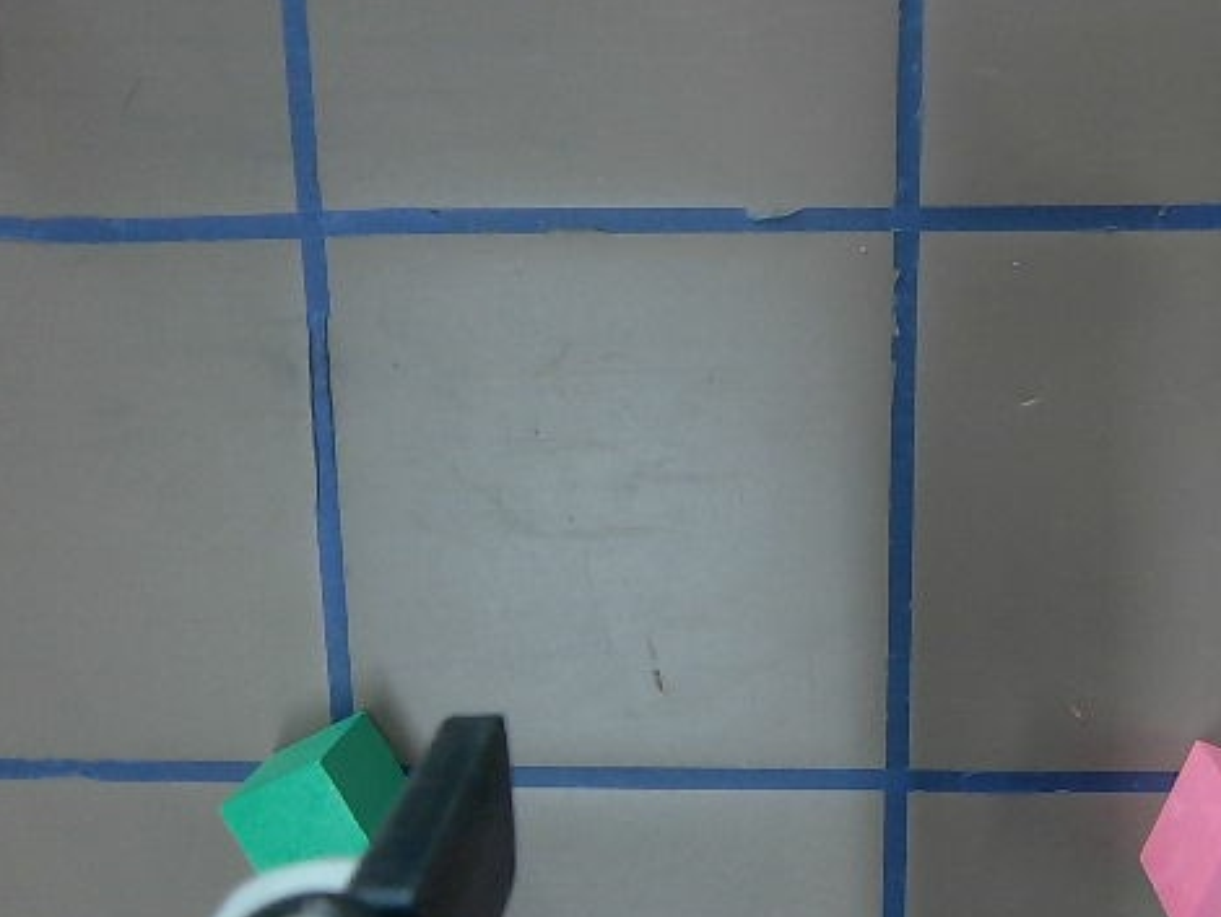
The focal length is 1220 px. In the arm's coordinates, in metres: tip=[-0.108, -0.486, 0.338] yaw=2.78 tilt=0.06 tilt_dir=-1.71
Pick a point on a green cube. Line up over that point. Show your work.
Green cube: at (315, 803)
Going straight down, the gripper lands at: (843, 411)
Gap right in the picture ≈ -0.211 m
Gap up in the picture ≈ -0.147 m
Picture right, in the arm's axes = (cos(yaw), sin(yaw)) = (cos(2.78), sin(2.78)) = (-0.935, 0.354)
Picture up, in the arm's axes = (-sin(yaw), cos(yaw)) = (-0.354, -0.935)
Move = gap right × picture right + gap up × picture up = -0.211 × (-0.935, 0.354) + (-0.147) × (-0.354, -0.935) = (0.249, 0.063) m
Target = tip + move = (-0.108, -0.486) + (0.249, 0.063) = (0.141, -0.423) m
Distance to move = √(0.249² + 0.063²) = 0.257 m
Lined up to begin with (within 0.02 m)? 0.257 ≥ 0.02, so no
